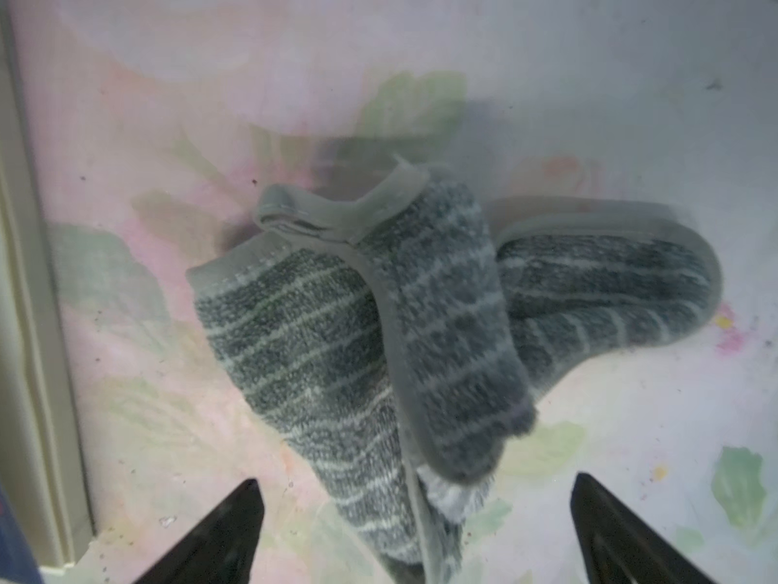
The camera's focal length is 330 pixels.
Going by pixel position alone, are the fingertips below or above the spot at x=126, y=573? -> The fingertips appear above the spot at x=126, y=573 in the picture.
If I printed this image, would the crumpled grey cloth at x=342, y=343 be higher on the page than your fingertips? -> Yes.
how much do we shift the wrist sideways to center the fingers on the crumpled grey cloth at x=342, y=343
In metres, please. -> 0.026 m to the left to line up with the crumpled grey cloth at x=342, y=343.
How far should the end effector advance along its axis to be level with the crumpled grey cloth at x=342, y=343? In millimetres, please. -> I'd say 33 mm.
